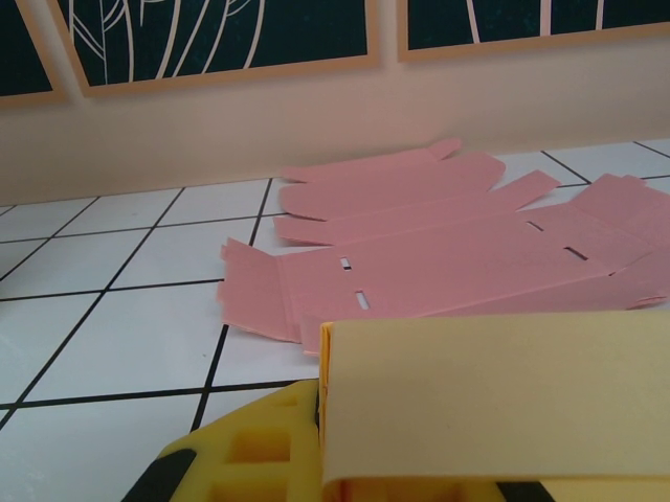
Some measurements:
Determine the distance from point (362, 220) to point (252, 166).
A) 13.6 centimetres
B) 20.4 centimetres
B
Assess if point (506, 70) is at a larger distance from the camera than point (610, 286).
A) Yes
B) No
A
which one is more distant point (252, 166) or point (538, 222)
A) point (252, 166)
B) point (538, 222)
A
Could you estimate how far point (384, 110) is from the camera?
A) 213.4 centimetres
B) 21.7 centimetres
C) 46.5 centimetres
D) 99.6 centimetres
C
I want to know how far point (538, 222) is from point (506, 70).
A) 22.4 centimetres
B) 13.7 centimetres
A
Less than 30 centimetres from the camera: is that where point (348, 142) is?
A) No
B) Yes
A
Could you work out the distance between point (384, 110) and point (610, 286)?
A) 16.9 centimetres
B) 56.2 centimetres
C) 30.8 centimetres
C
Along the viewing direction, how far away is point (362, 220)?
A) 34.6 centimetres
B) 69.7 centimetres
A
